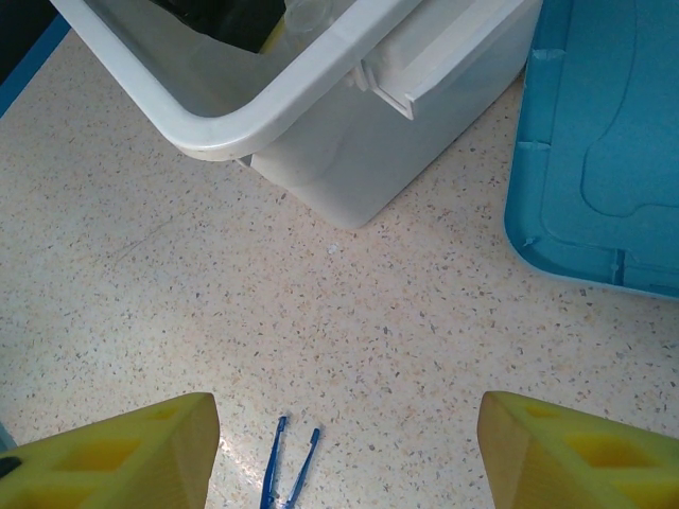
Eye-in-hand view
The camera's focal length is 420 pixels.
**Sliding a ruler held flat across the picture from its top edge downward, which of the blue lid at (x=592, y=211) or the blue tweezers at (x=270, y=476) does the ruler reach first?**
The blue lid

**For the blue lid at (x=592, y=211) to be kept by the crop, which half of the frame should be trimmed off, right or left?**
Left

**Dragging the blue lid at (x=592, y=211) to the left in the image: away from the centre or toward the centre?**
Toward the centre

